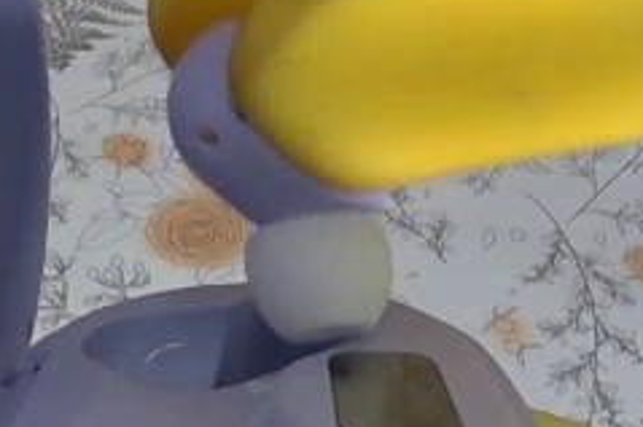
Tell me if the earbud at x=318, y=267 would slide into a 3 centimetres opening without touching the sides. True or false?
True.
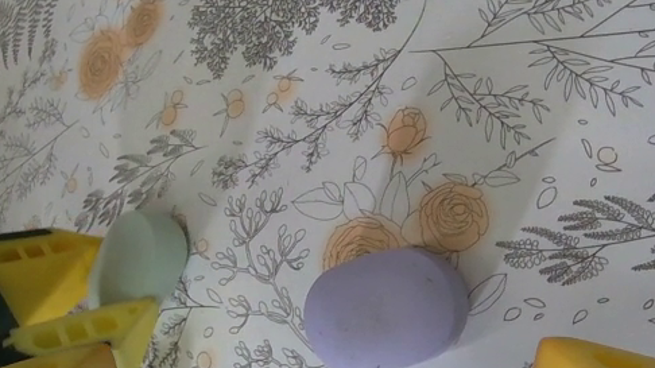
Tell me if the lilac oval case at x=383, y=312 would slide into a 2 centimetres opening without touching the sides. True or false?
False.
